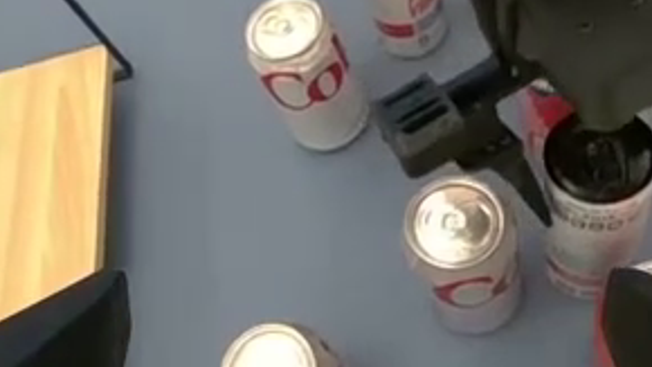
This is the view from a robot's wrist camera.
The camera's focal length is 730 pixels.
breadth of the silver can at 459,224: 6.1 centimeters.
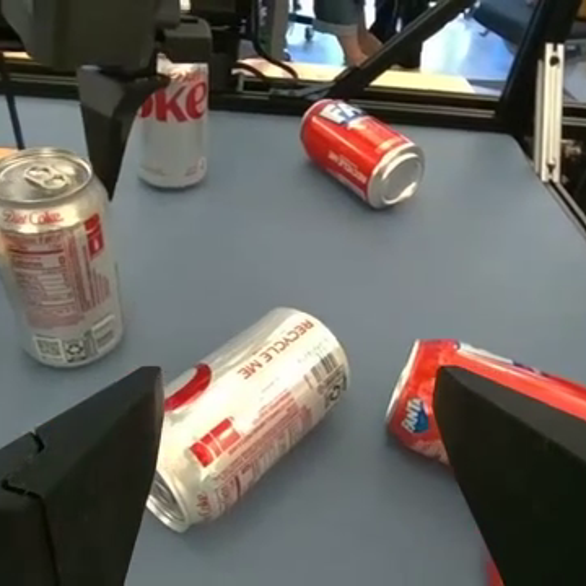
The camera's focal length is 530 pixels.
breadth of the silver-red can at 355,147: 6.4 centimeters.
